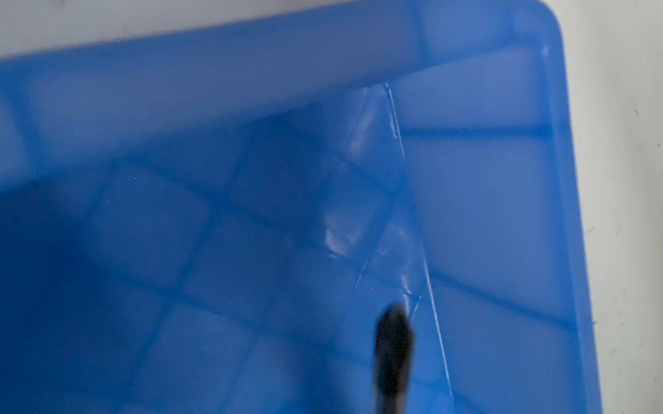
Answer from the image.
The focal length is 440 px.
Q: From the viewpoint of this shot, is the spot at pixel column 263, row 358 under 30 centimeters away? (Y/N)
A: Y
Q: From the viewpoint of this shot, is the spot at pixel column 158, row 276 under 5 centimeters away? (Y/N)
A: N
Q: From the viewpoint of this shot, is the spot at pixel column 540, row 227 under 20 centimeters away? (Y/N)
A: Y
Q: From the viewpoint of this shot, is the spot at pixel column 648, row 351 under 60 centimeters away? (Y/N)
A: Y
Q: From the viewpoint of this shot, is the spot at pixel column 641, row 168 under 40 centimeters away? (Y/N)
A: Y
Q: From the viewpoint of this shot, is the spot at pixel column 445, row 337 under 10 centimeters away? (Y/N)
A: N
